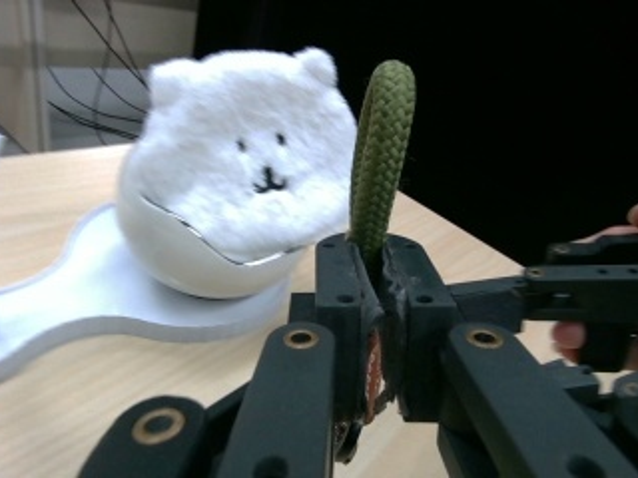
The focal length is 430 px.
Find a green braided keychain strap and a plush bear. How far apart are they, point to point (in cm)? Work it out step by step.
Green braided keychain strap: pixel (391, 90), depth ≈ 8.9 cm
Plush bear: pixel (242, 154), depth ≈ 26.9 cm
Gap across the image ≈ 7.0 cm
Depth gap = 26.9 - 8.9 = 18.0 cm
Straight-line distance = √(gap across the image² + depth gap²) = √(7.0² + 18.0²) = 19.3 cm
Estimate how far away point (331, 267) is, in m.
0.092
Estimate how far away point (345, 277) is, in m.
0.088
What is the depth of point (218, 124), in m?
0.256
